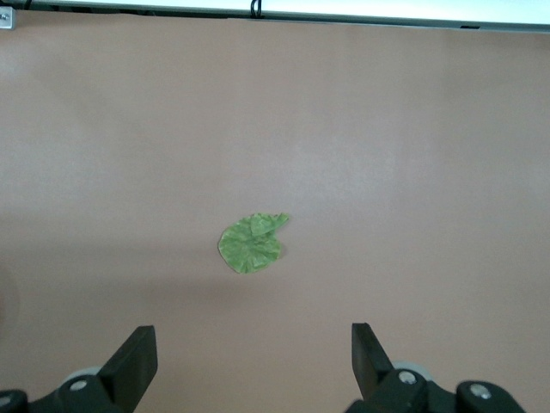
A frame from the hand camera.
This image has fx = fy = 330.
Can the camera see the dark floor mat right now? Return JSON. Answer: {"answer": false}
